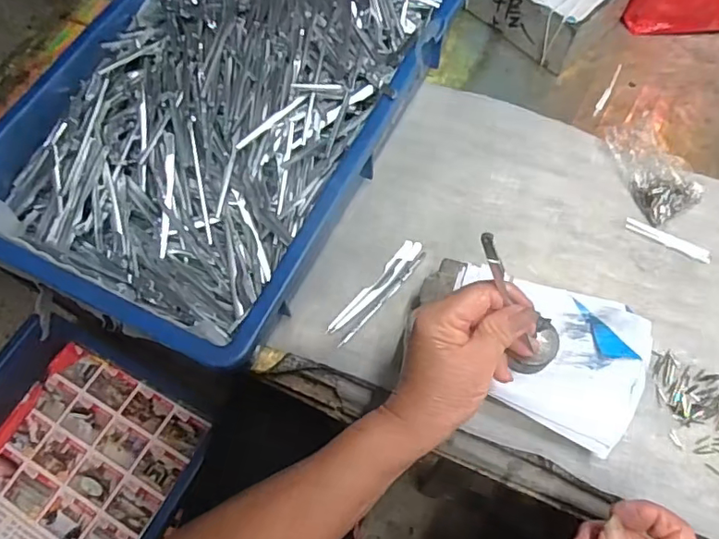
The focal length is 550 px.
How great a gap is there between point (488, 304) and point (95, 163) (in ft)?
1.062

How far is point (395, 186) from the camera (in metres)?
0.495

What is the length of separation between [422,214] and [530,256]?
0.326ft

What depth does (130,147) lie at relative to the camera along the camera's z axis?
1.509 feet

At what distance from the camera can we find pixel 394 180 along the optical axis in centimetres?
49.7

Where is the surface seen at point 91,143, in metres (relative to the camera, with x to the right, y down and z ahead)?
(-0.210, -0.098, 0.445)

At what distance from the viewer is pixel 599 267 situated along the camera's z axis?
1.508 ft

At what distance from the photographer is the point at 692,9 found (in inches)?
20.99

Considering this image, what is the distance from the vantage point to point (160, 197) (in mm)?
456

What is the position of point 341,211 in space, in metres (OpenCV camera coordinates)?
(-0.015, -0.051, 0.492)

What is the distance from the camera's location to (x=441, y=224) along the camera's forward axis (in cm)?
48.3

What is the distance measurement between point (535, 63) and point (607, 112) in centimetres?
8.8

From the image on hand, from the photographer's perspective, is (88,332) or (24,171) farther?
(88,332)

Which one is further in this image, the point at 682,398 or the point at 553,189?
the point at 553,189

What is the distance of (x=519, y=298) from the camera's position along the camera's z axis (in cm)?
33.5

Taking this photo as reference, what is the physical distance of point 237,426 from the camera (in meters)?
0.529

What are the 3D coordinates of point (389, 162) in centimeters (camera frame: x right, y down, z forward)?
(2.8, -9.6, 50.3)

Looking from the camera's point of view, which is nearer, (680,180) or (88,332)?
(680,180)

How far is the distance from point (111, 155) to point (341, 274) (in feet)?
0.675

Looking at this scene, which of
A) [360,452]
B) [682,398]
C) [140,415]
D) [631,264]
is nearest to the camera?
[360,452]

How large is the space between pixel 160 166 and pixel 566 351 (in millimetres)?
348

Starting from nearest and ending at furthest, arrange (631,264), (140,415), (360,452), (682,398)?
(360,452), (682,398), (631,264), (140,415)

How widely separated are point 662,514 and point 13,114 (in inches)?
21.31
